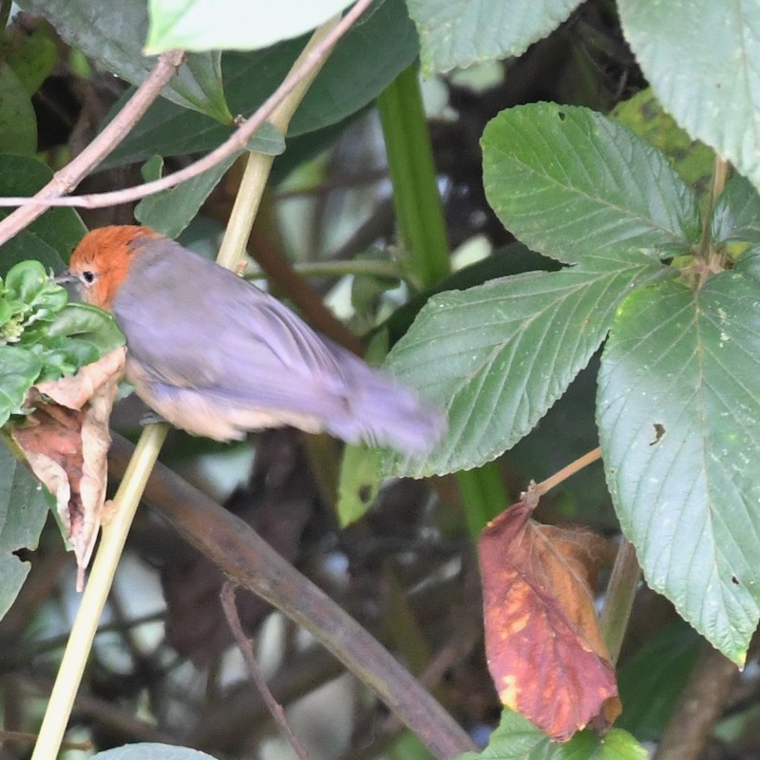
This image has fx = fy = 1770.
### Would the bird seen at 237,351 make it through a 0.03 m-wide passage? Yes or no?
no

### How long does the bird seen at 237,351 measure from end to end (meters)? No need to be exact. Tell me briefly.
0.14 m end to end.

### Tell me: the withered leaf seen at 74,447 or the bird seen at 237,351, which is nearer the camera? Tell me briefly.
The withered leaf, by the look of it.

